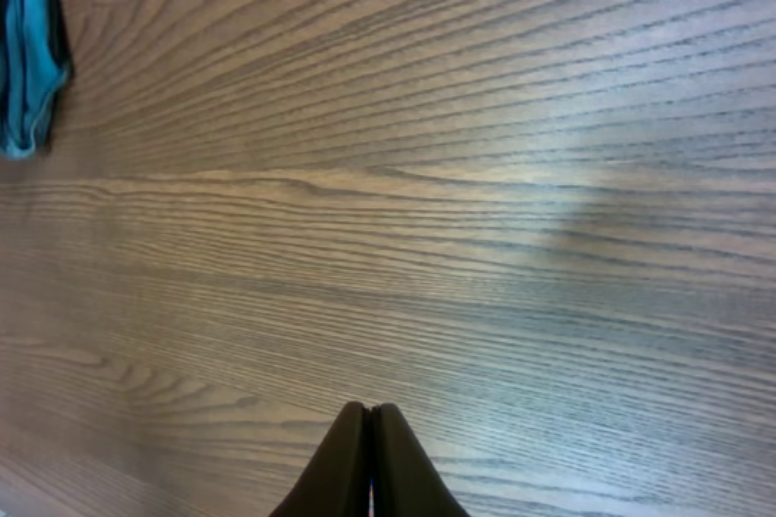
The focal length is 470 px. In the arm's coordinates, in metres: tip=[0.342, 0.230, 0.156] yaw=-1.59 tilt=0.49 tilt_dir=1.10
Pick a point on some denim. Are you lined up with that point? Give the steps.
Denim: pixel (17, 79)
Going straight down, the gripper lands at: (511, 261)
Offset right in the picture ≈ -0.390 m
Offset up in the picture ≈ 0.113 m
Picture right, in the arm's axes = (cos(yaw), sin(yaw)) = (cos(-1.59), sin(-1.59)) = (-0.019, -1.000)
Picture up, in the arm's axes = (-sin(yaw), cos(yaw)) = (1.000, -0.019)
Move = offset right · picture right + offset up · picture up = -0.390 · (-0.019, -1.000) + 0.113 · (1.000, -0.019) = (0.120, 0.388) m
New position = tip + move = (0.342, 0.230) + (0.120, 0.388) = (0.462, 0.618) m
Length of the move = √(0.120² + 0.388²) = 0.406 m
Lined up (within 0.02 m)? 0.406 ≥ 0.02, so no
